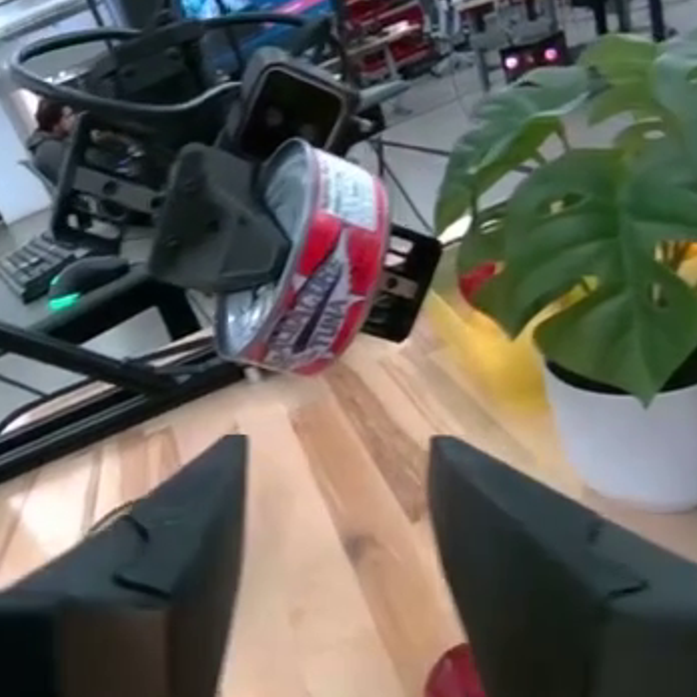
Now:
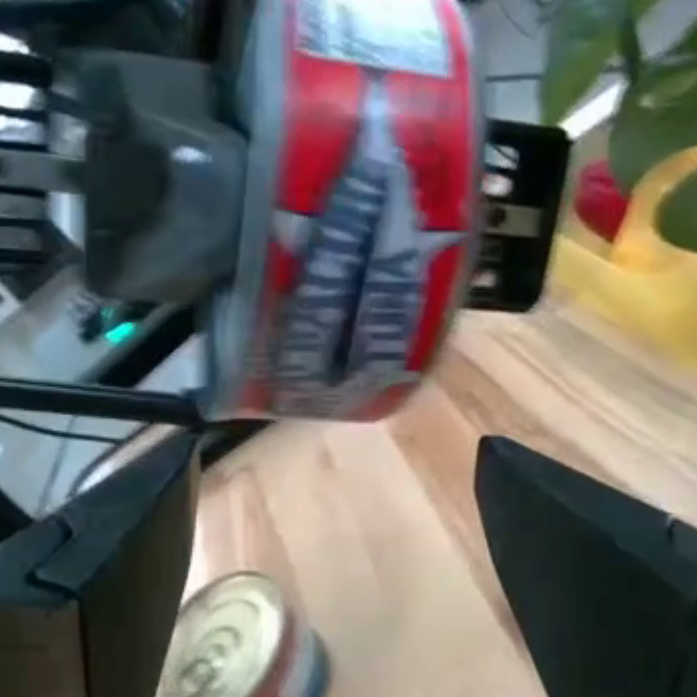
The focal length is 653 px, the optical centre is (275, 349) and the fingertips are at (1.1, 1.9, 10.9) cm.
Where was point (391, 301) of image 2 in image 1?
[331, 320]
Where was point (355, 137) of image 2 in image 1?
[333, 249]
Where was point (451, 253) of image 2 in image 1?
[360, 305]
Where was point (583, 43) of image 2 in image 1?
[461, 187]
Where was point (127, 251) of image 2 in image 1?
[182, 258]
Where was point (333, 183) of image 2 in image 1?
[319, 266]
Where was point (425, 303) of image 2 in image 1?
[344, 323]
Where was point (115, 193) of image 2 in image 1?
[182, 223]
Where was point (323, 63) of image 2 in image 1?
[327, 214]
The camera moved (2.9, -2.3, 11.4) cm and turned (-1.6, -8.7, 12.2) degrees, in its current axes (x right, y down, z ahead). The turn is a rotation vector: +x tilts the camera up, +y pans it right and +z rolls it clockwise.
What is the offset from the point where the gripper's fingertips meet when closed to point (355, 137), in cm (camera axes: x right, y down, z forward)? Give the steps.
In image 1: (333, 249)
Lens distortion: too large to triangulate
Estimated depth: about 9.0 cm
Right of the camera = (x - centre x) * depth / focal length = (355 - 275) * 9.0 / 653 = 1.1 cm
Down from the camera = (y - centre y) * depth / focal length = (137 - 349) * 9.0 / 653 = -2.9 cm
From the fingertips = (right, down, depth) - fingertips = (1.1, -2.9, 9.0) - (1.1, 1.9, 10.9) = (0.0, -4.8, -1.9) cm
Would closing now pinch that exact spot? no
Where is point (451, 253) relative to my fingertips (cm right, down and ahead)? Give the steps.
In image 1: (360, 305)
Lens distortion: too large to triangulate
Estimated depth: about 9.6 cm
Right of the camera = (x - centre x) * depth / focal length = (451 - 275) * 9.6 / 653 = 2.6 cm
Down from the camera = (y - centre y) * depth / focal length = (253 - 349) * 9.6 / 653 = -1.4 cm
From the fingertips = (right, down, depth) - fingertips = (2.6, -1.4, 9.6) - (1.1, 1.9, 10.9) = (1.5, -3.3, -1.3) cm
Would closing now pinch that exact spot? no
